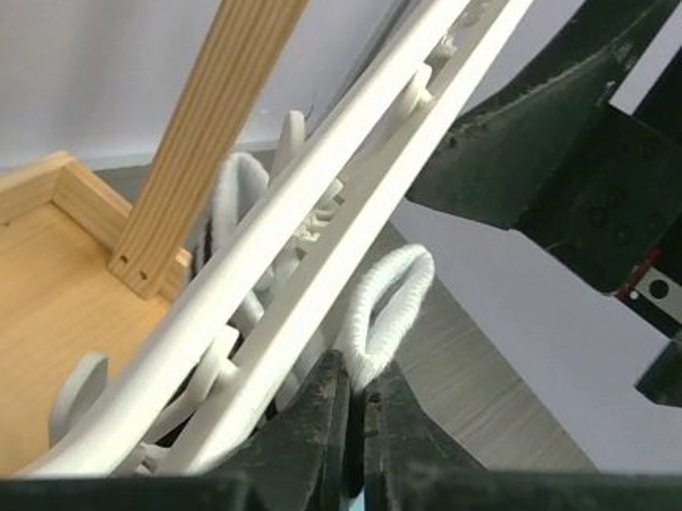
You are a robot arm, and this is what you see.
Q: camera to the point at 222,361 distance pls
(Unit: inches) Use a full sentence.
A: Relative to the camera, the point at 222,361 sits at a depth of 3.9 inches.
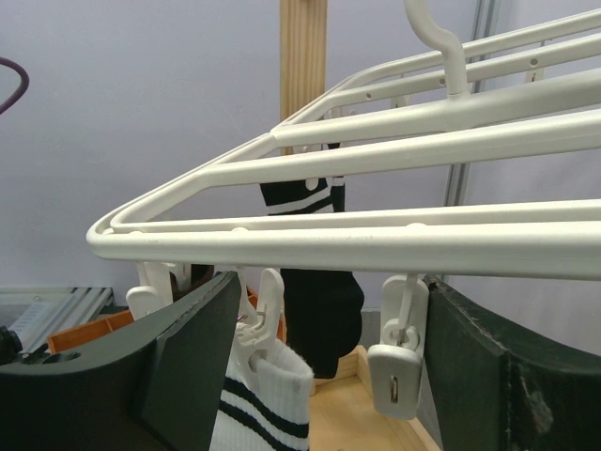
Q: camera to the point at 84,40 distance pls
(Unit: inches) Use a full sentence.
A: Relative to the camera, the point at 84,40 sits at a depth of 28.2 inches.
